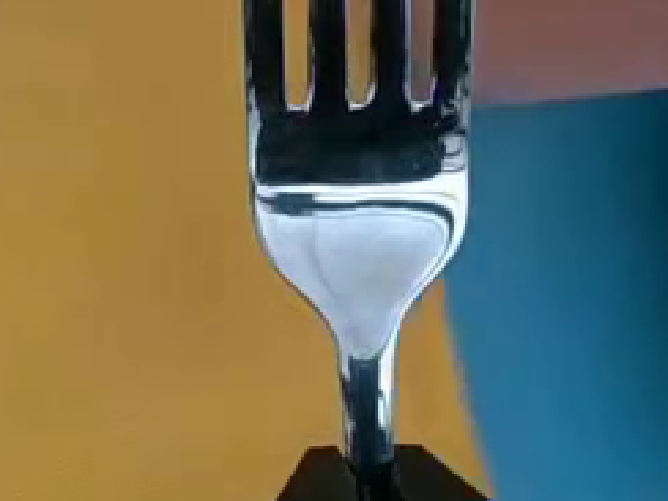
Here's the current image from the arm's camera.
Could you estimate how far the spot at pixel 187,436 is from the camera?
Depth: 15.9cm.
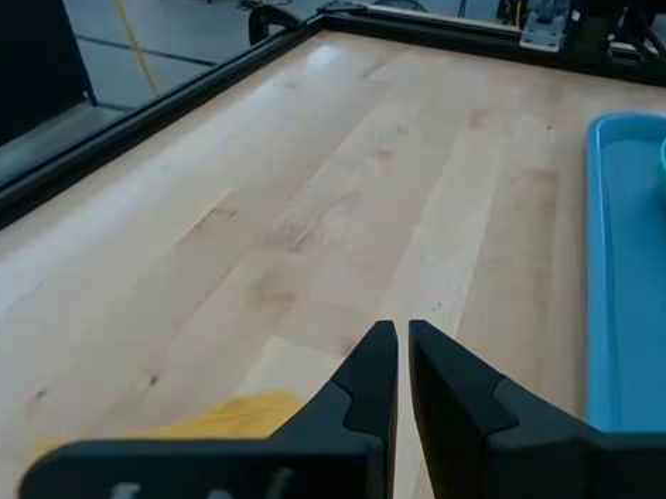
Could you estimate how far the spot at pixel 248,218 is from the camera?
Depth: 35.3cm.
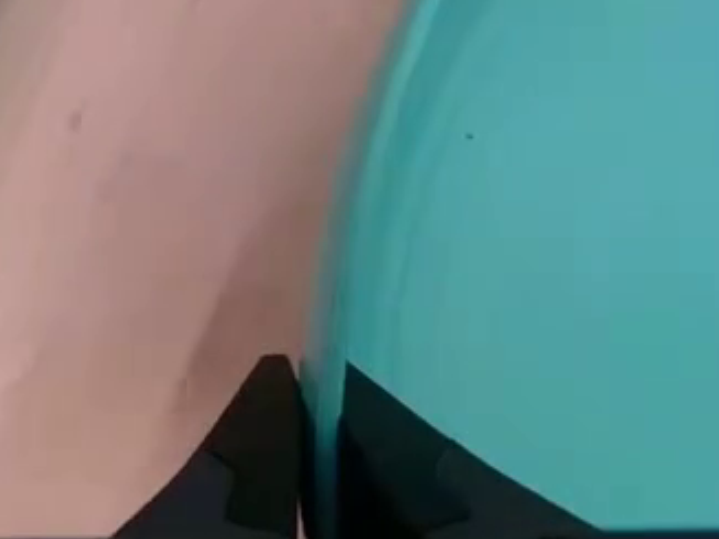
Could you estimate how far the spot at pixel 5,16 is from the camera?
Depth: 19.2cm.
